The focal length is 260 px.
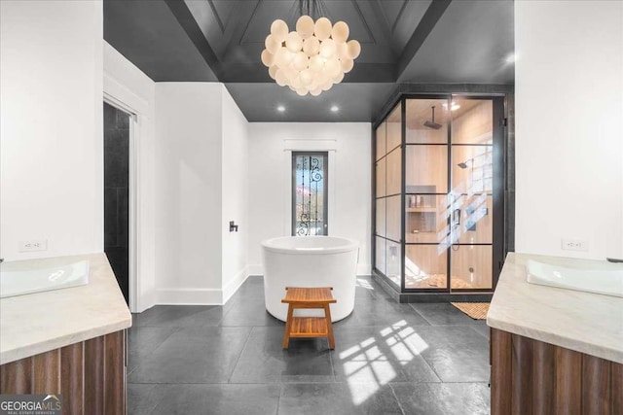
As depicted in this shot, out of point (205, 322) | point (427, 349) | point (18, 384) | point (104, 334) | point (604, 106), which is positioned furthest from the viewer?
point (205, 322)

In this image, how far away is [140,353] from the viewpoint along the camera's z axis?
6.68 feet

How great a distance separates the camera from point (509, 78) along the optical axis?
10.0 feet

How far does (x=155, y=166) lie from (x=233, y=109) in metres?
1.25

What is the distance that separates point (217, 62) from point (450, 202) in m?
3.19

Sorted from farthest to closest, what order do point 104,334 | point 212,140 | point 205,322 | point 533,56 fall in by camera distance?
point 212,140 > point 205,322 > point 533,56 > point 104,334

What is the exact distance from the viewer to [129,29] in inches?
85.6

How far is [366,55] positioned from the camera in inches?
119

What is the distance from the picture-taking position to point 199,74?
2891 mm

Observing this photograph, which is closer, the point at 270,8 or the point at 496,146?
the point at 270,8

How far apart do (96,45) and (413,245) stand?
3351 mm

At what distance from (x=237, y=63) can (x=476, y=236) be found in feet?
11.8

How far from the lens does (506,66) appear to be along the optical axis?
2.80 m

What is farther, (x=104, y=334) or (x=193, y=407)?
(x=193, y=407)

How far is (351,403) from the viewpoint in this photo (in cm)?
152

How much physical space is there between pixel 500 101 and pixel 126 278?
486 centimetres

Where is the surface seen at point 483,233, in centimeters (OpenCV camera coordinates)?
(216, 33, 331)

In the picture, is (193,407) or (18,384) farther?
(193,407)

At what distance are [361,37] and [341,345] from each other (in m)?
3.14

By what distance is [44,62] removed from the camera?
1.19 meters

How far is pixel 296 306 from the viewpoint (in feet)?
7.00

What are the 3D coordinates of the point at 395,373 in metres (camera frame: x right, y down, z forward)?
(0.57, 1.13, 1.79)

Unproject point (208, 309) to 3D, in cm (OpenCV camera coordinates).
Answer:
(-114, 113, 291)
